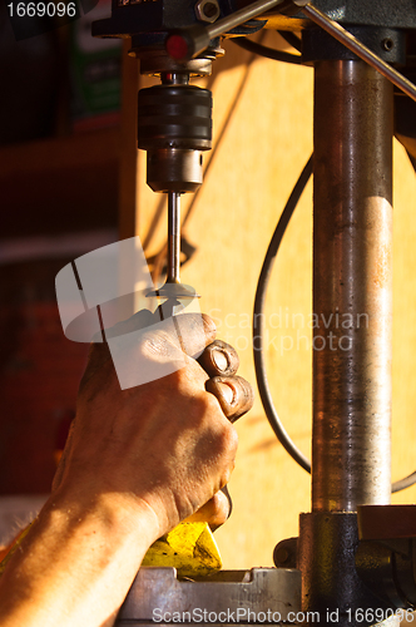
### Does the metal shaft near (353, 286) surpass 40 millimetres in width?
yes

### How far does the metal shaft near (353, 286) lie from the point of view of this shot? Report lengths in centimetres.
90.5 centimetres

